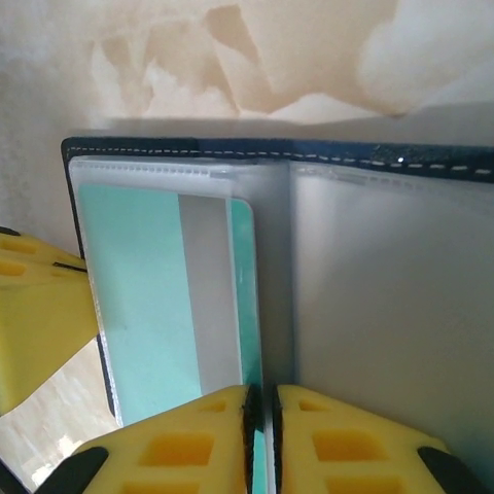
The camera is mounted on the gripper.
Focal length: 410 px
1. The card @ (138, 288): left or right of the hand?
left
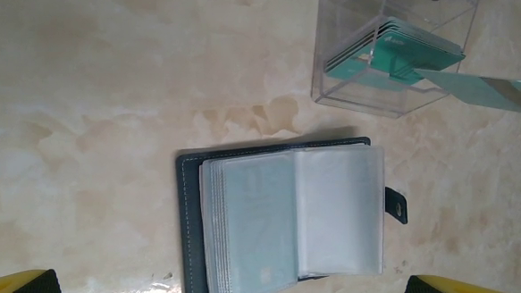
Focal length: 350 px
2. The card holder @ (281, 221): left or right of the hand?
right
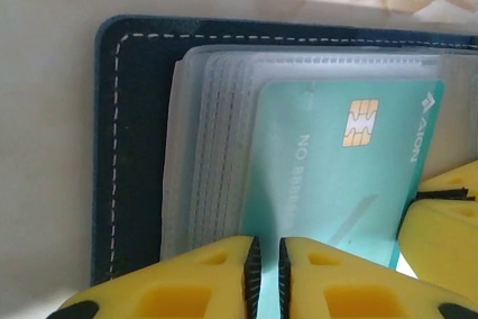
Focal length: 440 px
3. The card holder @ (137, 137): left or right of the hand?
left
